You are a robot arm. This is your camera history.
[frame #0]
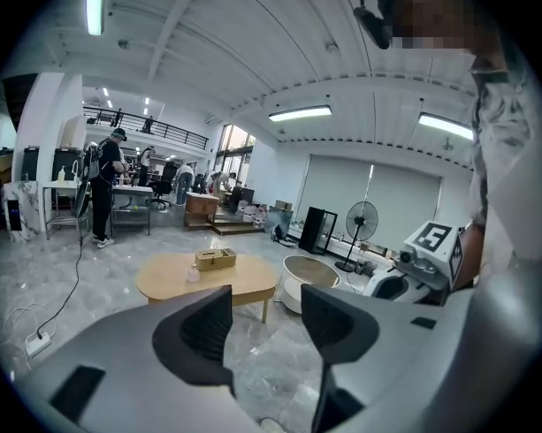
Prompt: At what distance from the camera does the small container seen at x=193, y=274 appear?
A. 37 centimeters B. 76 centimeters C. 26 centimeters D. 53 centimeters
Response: B

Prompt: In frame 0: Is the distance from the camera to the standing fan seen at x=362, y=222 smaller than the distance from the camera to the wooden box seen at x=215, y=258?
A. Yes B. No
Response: B

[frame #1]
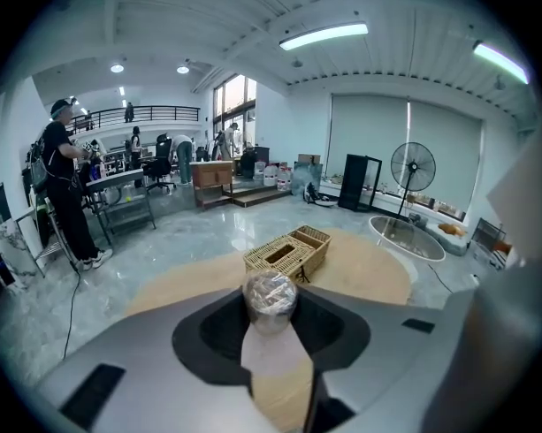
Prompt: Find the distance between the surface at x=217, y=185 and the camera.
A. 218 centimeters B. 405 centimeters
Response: A

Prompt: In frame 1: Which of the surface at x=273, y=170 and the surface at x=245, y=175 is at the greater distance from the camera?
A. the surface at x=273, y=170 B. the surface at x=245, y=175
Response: B

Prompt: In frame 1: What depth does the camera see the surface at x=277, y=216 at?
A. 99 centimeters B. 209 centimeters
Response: B

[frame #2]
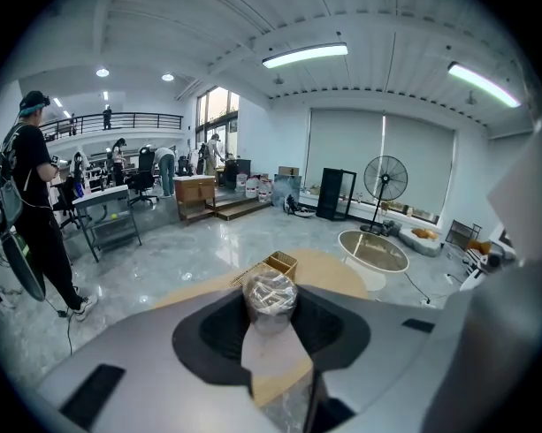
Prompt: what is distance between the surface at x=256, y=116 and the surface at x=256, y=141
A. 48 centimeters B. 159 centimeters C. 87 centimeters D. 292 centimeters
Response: C

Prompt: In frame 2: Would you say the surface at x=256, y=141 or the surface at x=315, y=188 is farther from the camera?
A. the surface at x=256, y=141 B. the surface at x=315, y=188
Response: A

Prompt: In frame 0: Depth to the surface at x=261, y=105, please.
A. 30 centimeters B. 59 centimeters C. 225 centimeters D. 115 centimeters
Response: C

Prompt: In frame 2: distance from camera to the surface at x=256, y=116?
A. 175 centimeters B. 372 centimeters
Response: B

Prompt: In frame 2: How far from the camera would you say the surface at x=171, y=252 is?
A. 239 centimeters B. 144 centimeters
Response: B

